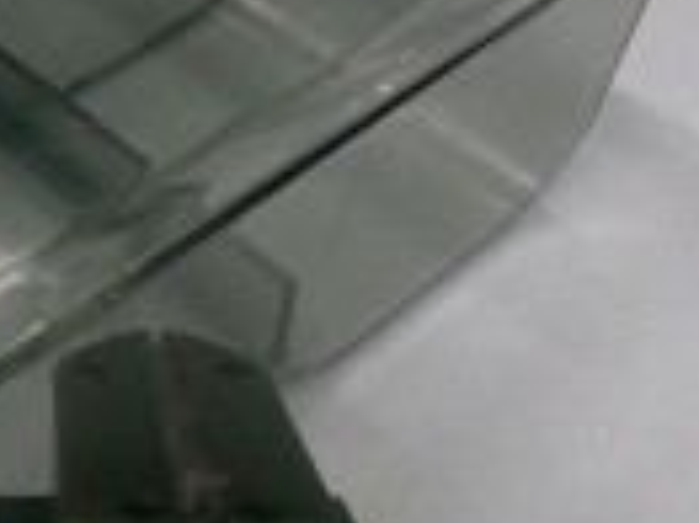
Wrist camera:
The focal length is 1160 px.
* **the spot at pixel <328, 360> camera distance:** 15.2 cm
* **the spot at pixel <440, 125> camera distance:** 12.8 cm
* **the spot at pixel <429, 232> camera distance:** 14.8 cm
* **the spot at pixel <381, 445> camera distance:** 14.5 cm
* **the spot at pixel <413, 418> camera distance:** 14.8 cm
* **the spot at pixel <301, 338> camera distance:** 14.2 cm
